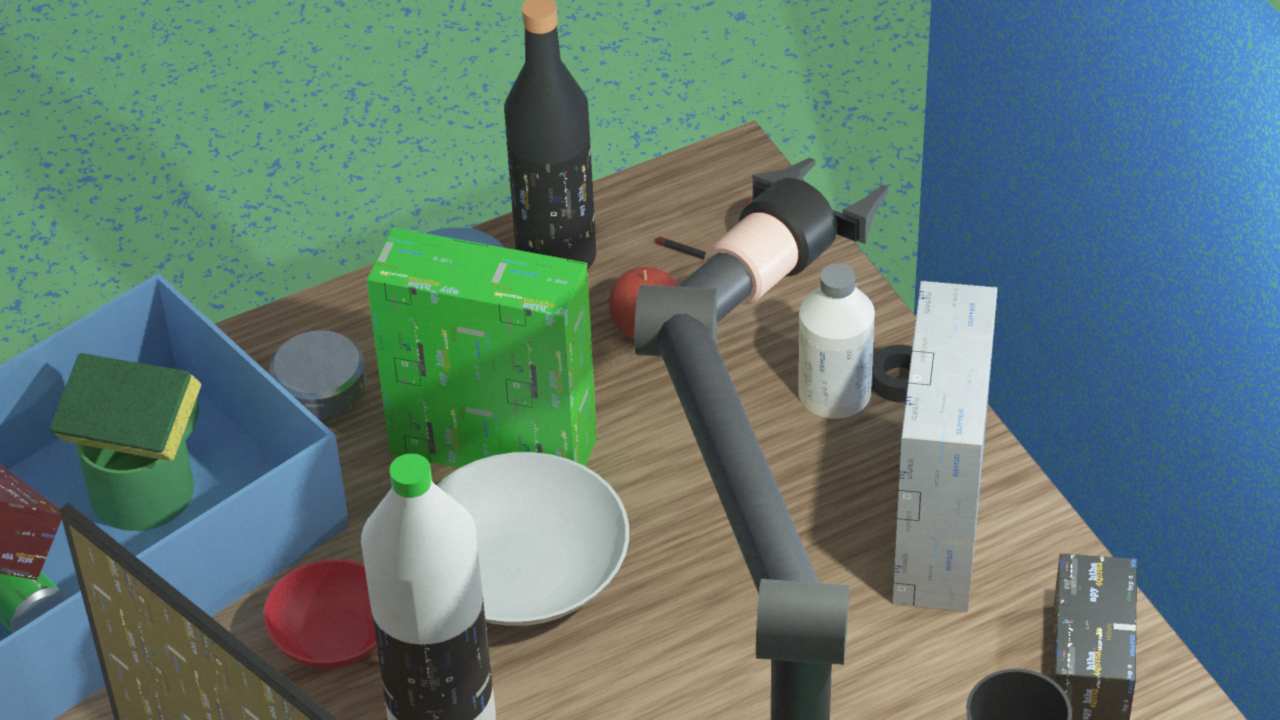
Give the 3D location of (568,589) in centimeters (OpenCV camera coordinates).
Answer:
(-6.1, 19.5, 253.7)

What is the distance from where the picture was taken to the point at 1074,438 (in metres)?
3.031

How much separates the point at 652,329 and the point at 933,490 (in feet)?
1.078

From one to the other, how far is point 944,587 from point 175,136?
174.6cm

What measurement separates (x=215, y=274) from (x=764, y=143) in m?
1.069

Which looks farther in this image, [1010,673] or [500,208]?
[500,208]

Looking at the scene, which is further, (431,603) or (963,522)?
(963,522)

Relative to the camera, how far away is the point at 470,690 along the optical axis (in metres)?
2.376

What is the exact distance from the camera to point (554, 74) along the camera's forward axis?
264.1cm

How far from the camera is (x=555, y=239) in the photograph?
2.756m

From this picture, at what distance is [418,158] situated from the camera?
3.891 m

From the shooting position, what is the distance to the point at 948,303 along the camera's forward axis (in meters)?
2.466

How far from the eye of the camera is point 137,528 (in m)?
2.595

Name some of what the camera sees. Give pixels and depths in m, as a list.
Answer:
- bottle [836, 346]: 2.600 m
- sponge [125, 406]: 2.536 m

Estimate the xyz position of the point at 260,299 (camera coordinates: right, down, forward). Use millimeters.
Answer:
(-472, -75, 3723)

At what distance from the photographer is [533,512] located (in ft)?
8.503

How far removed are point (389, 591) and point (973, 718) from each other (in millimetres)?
474

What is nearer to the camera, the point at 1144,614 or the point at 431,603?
the point at 431,603
